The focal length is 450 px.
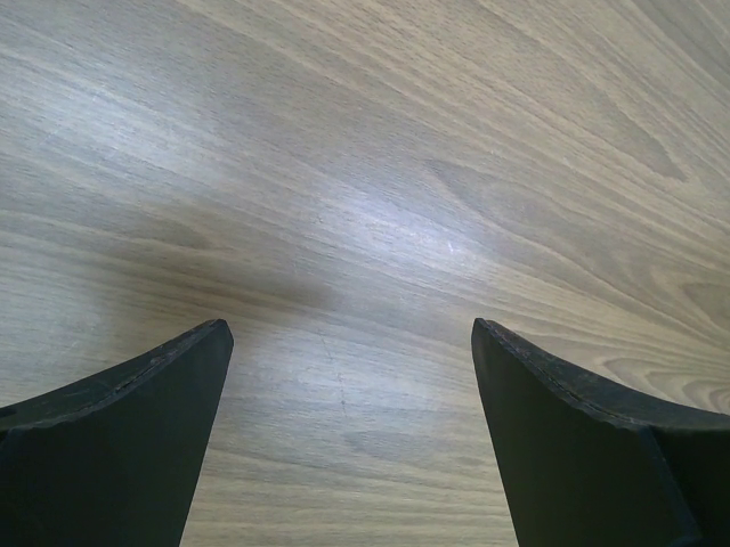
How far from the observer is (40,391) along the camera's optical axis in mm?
159

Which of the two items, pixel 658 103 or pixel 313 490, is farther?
pixel 658 103

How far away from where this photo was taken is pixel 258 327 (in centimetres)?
18.7

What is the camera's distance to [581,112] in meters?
0.240

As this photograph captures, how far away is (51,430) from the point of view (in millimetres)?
67

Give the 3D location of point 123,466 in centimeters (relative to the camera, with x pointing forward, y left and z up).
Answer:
(8.7, 4.8, -3.7)

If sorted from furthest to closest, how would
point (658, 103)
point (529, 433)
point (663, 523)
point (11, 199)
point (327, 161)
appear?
point (658, 103) > point (327, 161) > point (11, 199) > point (529, 433) > point (663, 523)

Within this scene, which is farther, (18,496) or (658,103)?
(658,103)

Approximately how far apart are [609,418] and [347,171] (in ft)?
0.487

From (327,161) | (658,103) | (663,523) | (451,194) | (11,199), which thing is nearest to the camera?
(663,523)

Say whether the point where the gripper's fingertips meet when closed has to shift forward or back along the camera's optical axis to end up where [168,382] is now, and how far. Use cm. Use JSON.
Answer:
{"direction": "back", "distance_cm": 4.3}

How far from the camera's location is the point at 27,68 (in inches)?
5.66

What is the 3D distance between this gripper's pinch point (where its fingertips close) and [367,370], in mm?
67

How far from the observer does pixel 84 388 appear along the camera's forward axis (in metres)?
0.089

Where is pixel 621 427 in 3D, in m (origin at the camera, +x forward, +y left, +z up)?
(0.064, -0.037, -0.022)

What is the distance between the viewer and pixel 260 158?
6.97 inches

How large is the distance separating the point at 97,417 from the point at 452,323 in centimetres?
17.3

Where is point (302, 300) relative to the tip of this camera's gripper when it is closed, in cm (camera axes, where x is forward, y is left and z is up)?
(4.3, 2.2, 0.7)

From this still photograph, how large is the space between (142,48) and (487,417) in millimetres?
171

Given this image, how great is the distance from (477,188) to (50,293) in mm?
185

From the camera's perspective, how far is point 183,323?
0.175 meters

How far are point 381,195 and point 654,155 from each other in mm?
185

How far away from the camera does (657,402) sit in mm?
80

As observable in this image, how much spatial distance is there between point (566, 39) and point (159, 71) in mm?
198

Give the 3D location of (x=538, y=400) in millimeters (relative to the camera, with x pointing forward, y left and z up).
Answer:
(95, -37, -26)

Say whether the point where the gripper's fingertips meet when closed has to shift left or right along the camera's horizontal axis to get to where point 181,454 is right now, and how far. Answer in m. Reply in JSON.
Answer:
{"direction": "left", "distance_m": 0.042}

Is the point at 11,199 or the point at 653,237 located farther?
the point at 653,237
